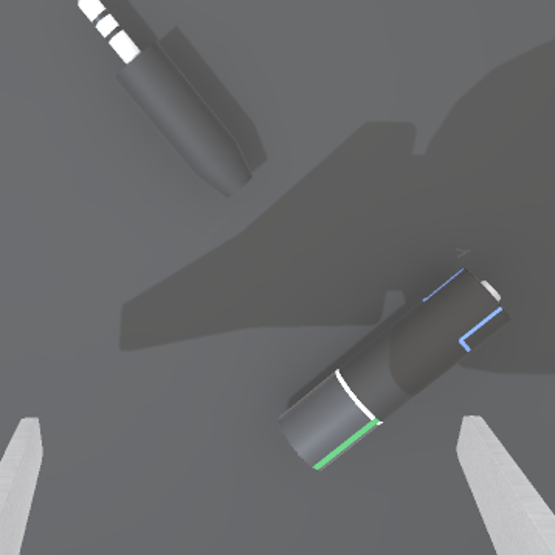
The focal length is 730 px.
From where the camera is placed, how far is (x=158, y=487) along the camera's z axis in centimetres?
16.5

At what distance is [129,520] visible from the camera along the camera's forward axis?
167mm

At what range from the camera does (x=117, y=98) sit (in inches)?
5.56

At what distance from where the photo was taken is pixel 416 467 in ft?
0.555

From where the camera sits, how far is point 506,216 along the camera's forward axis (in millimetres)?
154

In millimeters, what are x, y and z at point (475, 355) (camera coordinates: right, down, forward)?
(43, 17, 162)

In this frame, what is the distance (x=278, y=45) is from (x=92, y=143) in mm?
40

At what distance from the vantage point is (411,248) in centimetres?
15.4

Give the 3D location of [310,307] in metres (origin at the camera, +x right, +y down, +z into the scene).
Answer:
(0.007, 0.006, 0.156)

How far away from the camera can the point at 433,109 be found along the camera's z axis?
147mm

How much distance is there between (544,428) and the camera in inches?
6.65

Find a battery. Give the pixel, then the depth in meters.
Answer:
[394, 368], 0.147 meters
